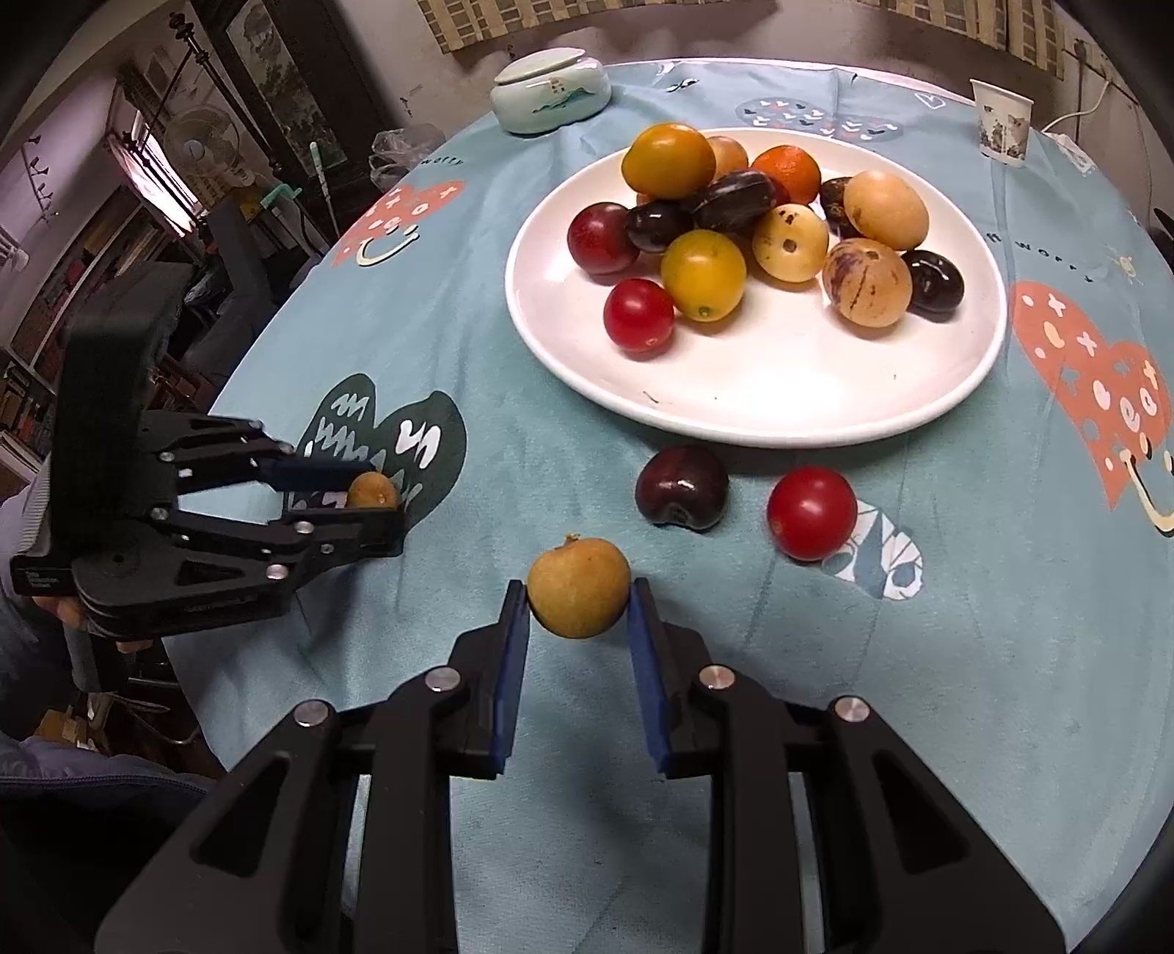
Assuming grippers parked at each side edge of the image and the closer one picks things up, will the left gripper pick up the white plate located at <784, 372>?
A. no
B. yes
A
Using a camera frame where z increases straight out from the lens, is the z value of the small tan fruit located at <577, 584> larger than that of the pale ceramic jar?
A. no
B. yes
A
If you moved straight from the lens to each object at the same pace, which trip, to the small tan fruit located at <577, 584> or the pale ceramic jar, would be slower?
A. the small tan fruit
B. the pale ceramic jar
B
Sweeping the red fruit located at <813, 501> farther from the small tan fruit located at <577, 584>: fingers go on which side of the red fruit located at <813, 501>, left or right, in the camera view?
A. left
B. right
A
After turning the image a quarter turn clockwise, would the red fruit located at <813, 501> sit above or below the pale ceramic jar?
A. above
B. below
B
